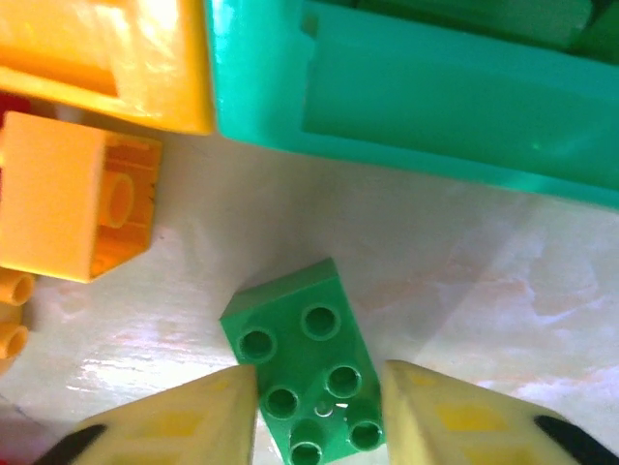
Looking through the camera, the green brick at (305, 372) is about 9 cm away.
The straight-line distance between the gripper tips and the green bin at (435, 108) is 7 cm.
